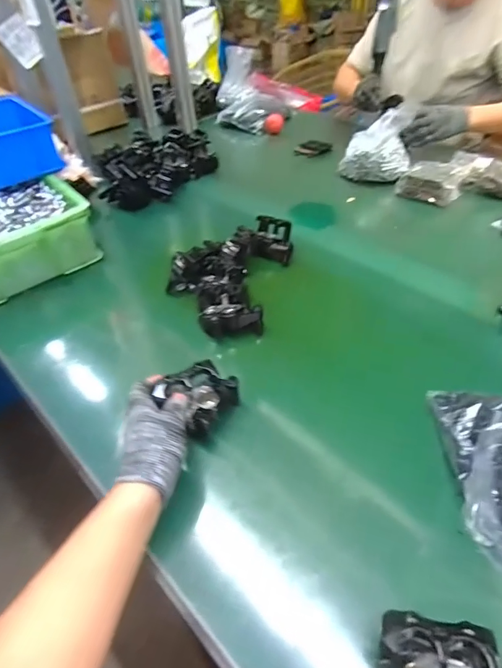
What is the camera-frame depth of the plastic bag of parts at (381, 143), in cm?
98.1
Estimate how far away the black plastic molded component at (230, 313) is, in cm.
62.5
